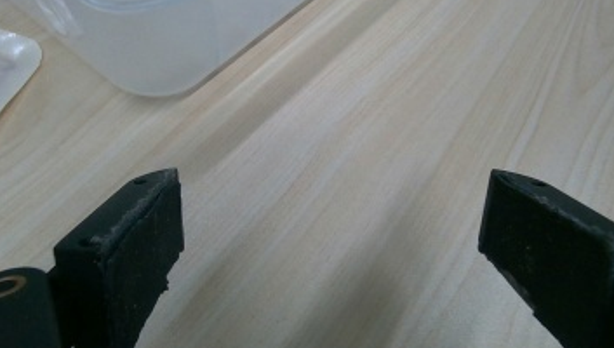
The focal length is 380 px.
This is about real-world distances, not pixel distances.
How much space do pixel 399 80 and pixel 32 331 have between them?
0.502 feet

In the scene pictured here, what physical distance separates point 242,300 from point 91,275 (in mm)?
63

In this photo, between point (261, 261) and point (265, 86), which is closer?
point (261, 261)

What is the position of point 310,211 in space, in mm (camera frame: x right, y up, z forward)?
(1, -13, 134)

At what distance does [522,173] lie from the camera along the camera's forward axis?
15.2cm

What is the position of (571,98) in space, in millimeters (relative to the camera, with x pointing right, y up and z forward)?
(121, 35, 174)

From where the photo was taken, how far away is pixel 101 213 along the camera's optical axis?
2.80 inches

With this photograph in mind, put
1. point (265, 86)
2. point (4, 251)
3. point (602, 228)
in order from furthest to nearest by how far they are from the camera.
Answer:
point (265, 86) → point (4, 251) → point (602, 228)

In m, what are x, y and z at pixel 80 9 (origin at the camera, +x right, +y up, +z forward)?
(-0.060, 0.043, 0.097)

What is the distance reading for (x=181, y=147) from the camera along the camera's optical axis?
0.14 m

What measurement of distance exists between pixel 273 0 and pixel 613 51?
17.5 centimetres

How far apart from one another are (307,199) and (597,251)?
0.09m

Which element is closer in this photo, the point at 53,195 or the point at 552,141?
the point at 53,195

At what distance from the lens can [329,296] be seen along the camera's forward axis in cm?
12.2

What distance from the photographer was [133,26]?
4.00 inches

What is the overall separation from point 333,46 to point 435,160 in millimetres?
69

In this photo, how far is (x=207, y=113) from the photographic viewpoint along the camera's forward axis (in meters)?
0.15

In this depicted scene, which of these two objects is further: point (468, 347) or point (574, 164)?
point (574, 164)

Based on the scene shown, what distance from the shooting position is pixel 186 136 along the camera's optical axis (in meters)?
0.14

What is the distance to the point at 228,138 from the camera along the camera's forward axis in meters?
0.14

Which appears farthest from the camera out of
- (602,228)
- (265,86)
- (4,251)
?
(265,86)

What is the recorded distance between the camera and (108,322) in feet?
0.21

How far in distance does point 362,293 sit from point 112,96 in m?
0.12
